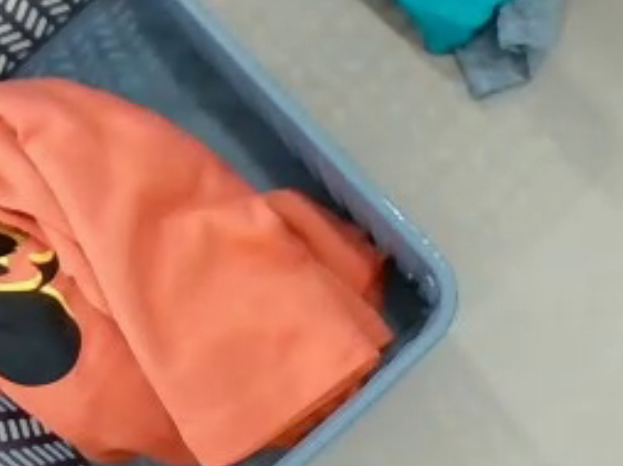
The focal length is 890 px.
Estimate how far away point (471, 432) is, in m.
0.462
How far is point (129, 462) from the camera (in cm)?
47.8
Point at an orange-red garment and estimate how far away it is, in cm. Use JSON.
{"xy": [161, 284], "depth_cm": 39.8}
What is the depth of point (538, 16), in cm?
46.5
